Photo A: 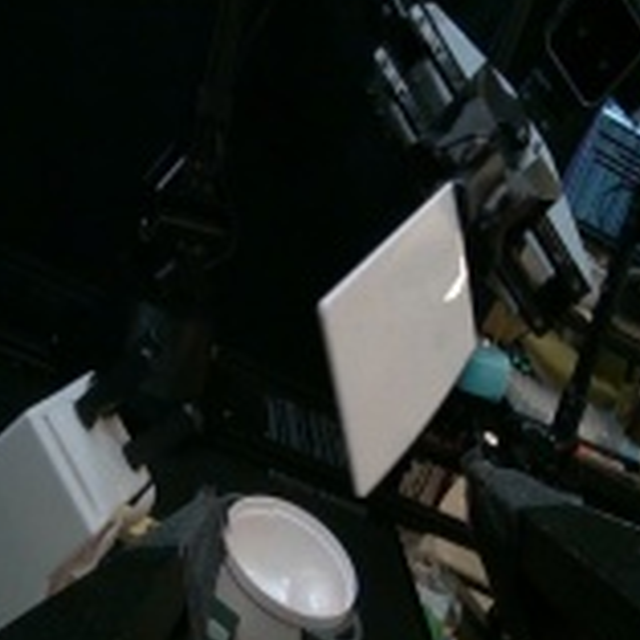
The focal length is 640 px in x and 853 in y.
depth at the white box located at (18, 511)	35.6 cm.
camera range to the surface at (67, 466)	35.2 cm.
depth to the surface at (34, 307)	71.6 cm.
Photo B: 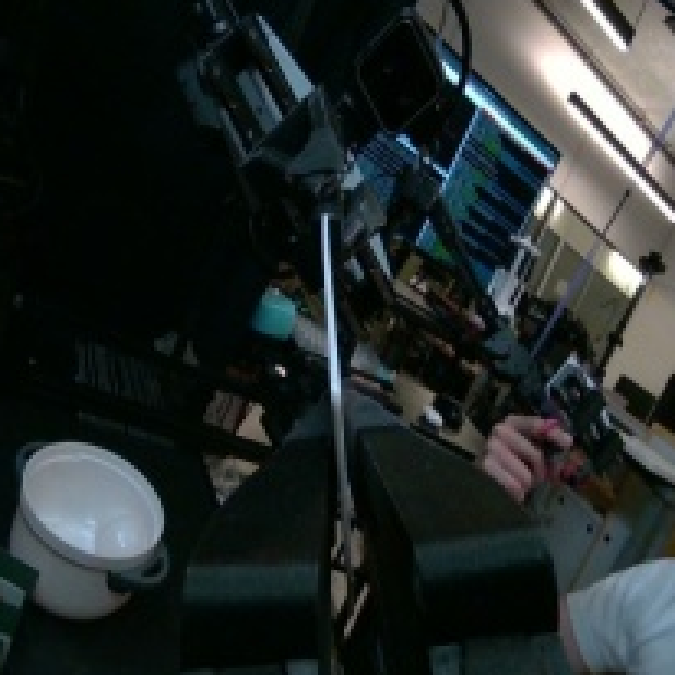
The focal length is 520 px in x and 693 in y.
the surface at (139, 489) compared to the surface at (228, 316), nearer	The surface at (139, 489).
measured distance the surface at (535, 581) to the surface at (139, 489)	44.9 cm.
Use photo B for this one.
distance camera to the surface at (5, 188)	49.7 cm.
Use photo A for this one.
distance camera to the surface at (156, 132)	73.3 cm.
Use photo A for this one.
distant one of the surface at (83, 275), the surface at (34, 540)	The surface at (83, 275).
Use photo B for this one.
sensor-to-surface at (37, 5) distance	49.4 cm.
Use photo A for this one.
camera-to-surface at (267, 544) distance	52.7 cm.
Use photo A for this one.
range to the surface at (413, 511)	77.7 cm.
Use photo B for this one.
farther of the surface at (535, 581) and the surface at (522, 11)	The surface at (522, 11).
